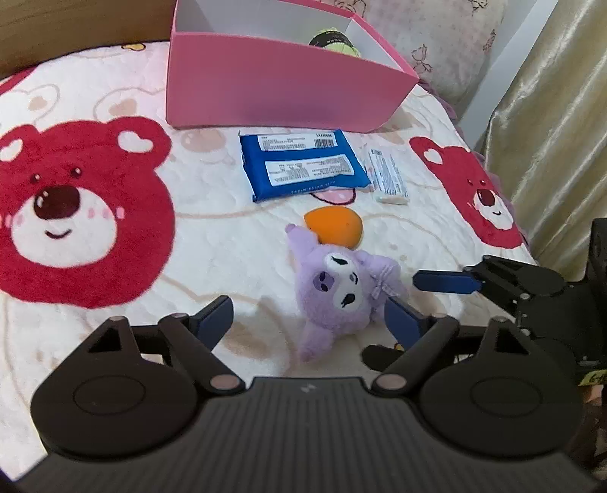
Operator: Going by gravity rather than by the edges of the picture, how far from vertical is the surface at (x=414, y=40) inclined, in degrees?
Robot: 17
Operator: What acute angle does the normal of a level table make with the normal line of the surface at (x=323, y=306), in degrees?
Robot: 22
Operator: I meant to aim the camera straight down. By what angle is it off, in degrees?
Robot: 33
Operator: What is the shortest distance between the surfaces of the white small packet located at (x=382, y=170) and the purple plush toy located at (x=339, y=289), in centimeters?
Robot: 8.8
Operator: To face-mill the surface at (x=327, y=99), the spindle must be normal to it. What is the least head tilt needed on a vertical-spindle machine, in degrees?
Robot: 87
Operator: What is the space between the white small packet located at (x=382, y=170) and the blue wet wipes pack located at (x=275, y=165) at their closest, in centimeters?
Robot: 1.3
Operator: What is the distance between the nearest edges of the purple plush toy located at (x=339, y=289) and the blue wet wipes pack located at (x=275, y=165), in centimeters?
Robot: 3.9
